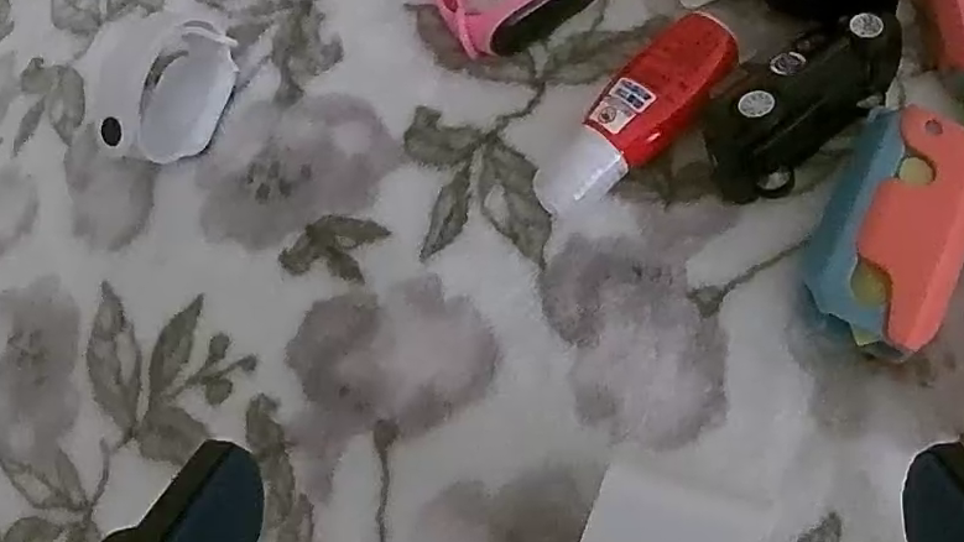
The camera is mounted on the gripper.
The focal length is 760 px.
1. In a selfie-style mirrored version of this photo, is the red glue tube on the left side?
yes
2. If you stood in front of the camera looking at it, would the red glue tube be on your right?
no
